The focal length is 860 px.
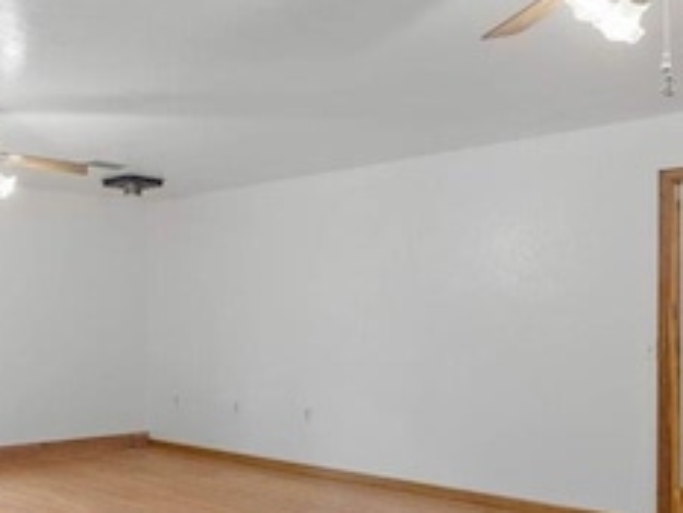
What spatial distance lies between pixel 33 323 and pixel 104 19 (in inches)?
191

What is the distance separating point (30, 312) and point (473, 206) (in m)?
3.98

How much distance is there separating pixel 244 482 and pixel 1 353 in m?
2.51

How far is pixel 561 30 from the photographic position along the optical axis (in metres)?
3.89

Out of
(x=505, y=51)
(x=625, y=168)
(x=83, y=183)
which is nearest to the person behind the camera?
(x=505, y=51)

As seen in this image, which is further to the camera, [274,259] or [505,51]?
[274,259]

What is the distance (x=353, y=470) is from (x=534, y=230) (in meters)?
2.32

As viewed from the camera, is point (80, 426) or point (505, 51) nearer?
point (505, 51)

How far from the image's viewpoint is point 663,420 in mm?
5554

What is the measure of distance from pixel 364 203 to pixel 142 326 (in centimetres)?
291

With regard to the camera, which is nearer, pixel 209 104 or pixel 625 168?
pixel 209 104

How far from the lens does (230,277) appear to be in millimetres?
7870

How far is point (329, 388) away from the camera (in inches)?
279

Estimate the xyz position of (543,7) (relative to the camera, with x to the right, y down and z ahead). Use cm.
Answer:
(55, -72, 269)

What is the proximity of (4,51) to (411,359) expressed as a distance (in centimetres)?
397

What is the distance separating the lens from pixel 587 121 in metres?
5.77

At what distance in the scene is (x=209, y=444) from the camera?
7926mm

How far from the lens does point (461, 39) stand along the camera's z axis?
153 inches

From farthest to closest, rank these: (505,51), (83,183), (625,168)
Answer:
(83,183)
(625,168)
(505,51)

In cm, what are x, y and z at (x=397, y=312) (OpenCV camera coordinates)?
(37, 43, 674)

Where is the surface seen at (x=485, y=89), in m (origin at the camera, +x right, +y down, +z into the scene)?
(0.70, -0.87, 4.78)

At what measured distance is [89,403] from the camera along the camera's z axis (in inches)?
313

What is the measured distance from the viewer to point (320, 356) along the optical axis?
7.19 metres
